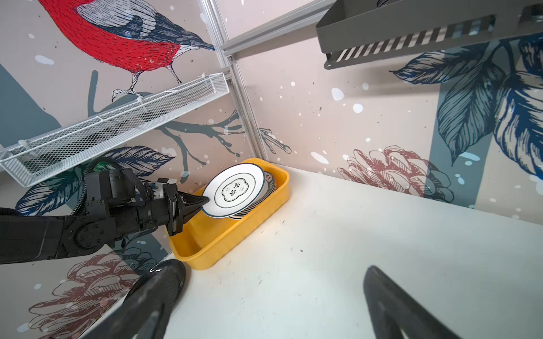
When pixel x=176, y=88 and pixel x=73, y=253 are compared by distance to the camera, the closer is pixel x=73, y=253.
In this image, the depth of pixel x=53, y=108 is roughly 15.6 inches.
Pixel x=324, y=202 lies at roughly 20.8 inches from the camera.
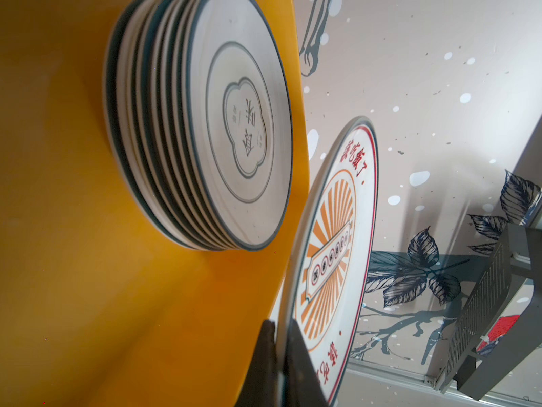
When pixel x=142, y=191 and pixel x=268, y=392 are compared by distance to the camera, the closer is pixel x=268, y=392.
In this image, the depth of pixel x=364, y=26 is roughly 11.4 inches.
Pixel x=443, y=336 lies at roughly 27.3 inches from the camera.
